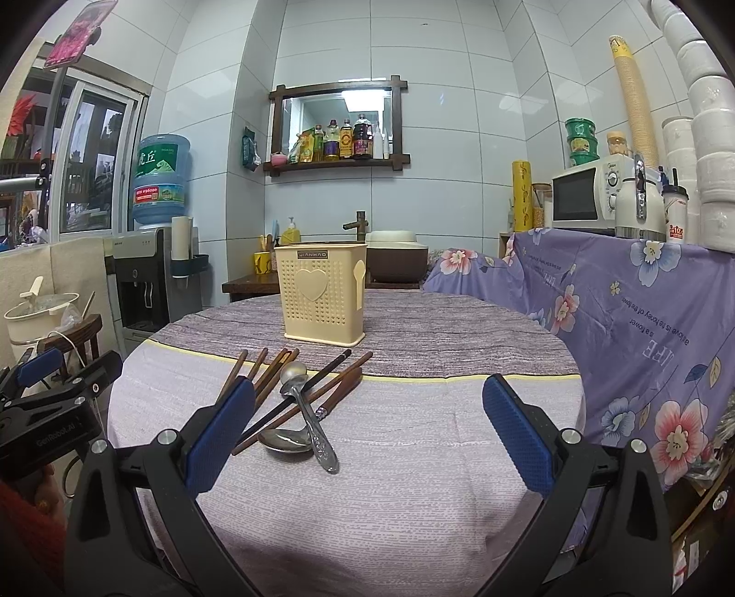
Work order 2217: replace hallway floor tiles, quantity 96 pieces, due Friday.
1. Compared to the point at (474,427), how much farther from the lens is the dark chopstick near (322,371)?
Roughly 4.6 inches.
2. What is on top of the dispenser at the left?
A large blue water bottle
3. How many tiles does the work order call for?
96 pieces
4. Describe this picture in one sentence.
Black gripper jaws with blue pads reach over a cloth-covered round table with utensils and a cream holder in a white-tiled room.
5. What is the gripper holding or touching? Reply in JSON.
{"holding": null, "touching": null}
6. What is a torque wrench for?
It tightens bolts or nuts to a specific torque.
